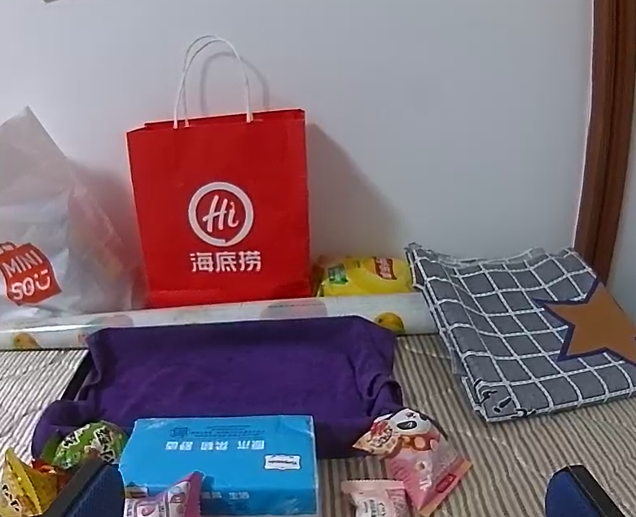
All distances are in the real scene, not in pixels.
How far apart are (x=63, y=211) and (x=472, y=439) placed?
55.4 centimetres

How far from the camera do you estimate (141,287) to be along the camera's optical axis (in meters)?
0.715

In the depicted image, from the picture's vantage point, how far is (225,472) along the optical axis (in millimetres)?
334

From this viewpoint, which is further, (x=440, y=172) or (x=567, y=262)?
(x=440, y=172)

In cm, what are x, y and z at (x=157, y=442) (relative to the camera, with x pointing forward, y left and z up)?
(36.2, 12.8, -14.2)

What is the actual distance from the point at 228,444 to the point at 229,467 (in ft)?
0.081

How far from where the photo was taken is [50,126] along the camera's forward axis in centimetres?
67.2

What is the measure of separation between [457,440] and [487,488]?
0.068 m

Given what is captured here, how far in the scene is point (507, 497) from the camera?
14.40 inches

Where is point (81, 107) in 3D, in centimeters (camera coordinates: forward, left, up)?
(66.5, 35.0, 23.4)

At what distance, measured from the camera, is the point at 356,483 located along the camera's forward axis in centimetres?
37.7

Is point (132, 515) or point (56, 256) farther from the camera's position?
point (56, 256)

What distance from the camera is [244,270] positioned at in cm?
65.8

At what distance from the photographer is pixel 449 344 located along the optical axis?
559mm

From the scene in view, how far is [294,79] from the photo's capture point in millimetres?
675

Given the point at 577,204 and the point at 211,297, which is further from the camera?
the point at 577,204

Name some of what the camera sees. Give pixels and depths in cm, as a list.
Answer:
- pink panda pack [418,453]: 37.4 cm
- blue box [223,474]: 33.2 cm
- small pink packet [382,514]: 34.0 cm

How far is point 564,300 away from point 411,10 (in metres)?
0.454
